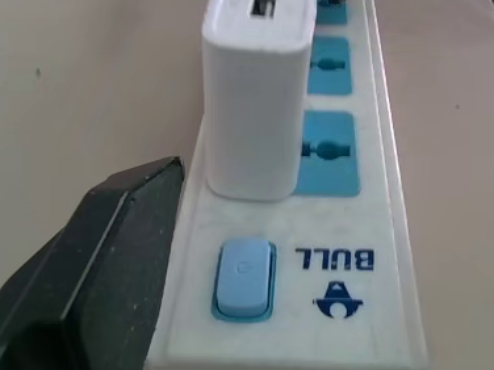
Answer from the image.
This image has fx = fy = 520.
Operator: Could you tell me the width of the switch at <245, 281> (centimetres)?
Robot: Approx. 1.3 centimetres.
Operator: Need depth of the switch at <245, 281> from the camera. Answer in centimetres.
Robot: Approx. 11.5 centimetres.
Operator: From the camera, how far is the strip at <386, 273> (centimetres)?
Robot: Approx. 12.0 centimetres.
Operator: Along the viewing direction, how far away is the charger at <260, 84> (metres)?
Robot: Approx. 0.111 metres.
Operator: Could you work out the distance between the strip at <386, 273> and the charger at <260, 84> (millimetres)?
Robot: Approx. 53 millimetres.
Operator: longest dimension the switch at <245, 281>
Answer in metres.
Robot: Approx. 0.019 metres.
